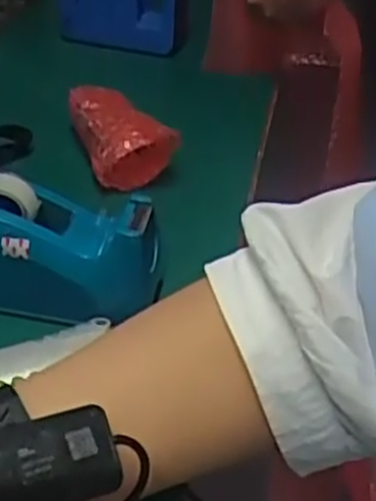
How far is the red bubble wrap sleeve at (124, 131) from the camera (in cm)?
62.0
